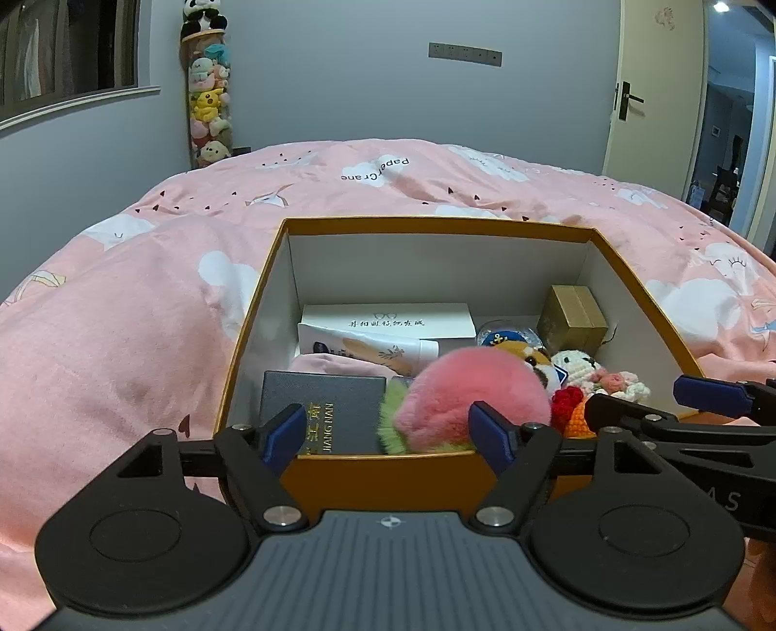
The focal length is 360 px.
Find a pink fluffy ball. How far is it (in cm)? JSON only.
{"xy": [466, 392], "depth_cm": 17.1}
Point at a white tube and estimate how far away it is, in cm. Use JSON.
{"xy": [369, 347], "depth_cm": 29.1}
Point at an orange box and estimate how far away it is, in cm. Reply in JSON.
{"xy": [437, 224], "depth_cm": 30.7}
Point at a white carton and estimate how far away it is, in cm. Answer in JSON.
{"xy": [388, 321], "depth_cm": 33.5}
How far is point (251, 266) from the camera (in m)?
0.375
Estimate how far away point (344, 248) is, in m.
0.319
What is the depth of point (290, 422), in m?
0.114
